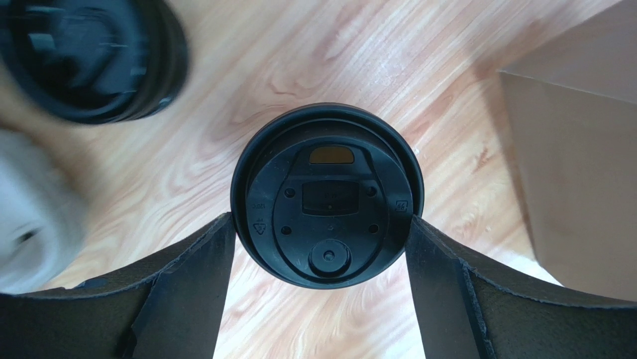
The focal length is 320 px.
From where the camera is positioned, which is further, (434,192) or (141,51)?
(434,192)

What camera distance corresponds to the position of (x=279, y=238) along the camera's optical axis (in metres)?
0.139

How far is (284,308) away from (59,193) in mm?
200

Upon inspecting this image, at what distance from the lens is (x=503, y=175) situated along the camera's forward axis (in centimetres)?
28.7

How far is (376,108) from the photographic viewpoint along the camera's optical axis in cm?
25.9

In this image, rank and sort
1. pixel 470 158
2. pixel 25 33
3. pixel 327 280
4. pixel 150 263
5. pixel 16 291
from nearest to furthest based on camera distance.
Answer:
pixel 150 263
pixel 327 280
pixel 25 33
pixel 16 291
pixel 470 158

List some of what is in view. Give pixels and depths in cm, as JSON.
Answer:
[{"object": "takeout coffee", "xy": [326, 180], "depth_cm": 13.2}]

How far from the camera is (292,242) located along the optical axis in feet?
0.461

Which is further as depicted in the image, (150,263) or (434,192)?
(434,192)

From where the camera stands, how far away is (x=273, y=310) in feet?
0.995

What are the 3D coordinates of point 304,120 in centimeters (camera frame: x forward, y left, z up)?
(13.4, 0.8, 2.6)

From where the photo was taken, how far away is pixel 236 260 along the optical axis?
0.934ft

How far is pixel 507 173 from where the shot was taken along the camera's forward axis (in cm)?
28.6

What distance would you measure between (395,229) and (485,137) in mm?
181

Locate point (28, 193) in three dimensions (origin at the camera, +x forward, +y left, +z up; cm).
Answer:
(18.8, 17.3, -0.7)

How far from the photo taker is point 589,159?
0.188m

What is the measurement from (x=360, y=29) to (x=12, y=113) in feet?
0.863

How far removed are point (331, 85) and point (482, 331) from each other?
0.210m
